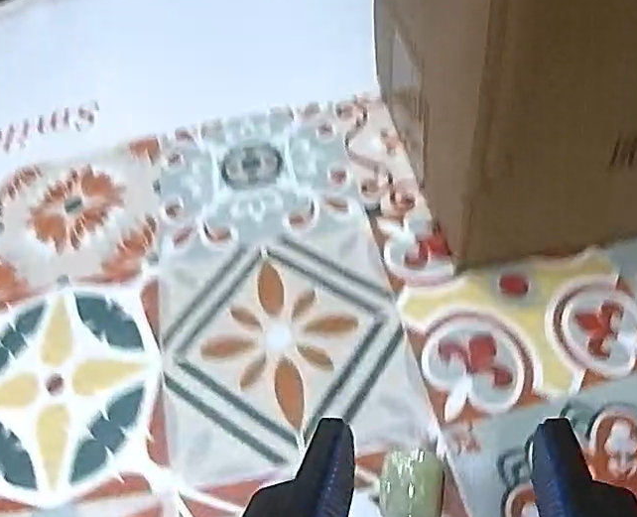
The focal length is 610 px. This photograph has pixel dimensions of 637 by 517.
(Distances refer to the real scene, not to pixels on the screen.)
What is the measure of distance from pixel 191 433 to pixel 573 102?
0.546 feet

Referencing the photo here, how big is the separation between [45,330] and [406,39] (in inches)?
7.50

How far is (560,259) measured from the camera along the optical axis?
235mm

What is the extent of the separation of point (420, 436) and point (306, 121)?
18.0cm

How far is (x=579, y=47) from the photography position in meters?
0.157

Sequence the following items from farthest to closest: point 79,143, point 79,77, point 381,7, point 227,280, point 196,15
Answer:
point 196,15, point 79,77, point 79,143, point 381,7, point 227,280

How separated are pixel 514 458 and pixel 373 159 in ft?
0.516

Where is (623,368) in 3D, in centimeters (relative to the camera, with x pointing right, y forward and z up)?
(10.9, 19.9, -4.0)

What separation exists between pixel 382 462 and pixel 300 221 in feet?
0.375

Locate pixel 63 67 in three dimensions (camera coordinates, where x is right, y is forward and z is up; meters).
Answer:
(-0.184, 0.389, 0.132)

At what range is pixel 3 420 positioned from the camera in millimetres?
212

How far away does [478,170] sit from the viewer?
0.629 feet

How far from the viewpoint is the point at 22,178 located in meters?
0.310

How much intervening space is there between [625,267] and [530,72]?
110 millimetres

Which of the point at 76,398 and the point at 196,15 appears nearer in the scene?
the point at 76,398

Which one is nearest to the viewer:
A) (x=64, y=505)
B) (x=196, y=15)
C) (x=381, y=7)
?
(x=64, y=505)

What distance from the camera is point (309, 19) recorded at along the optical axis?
0.393 metres

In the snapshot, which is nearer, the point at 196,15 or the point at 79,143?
the point at 79,143

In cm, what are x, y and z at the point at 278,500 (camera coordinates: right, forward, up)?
(-0.8, 9.6, -4.0)

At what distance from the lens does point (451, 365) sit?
8.22 inches

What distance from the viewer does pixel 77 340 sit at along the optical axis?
23.3cm

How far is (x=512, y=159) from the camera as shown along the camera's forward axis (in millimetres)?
189

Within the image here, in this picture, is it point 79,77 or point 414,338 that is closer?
point 414,338
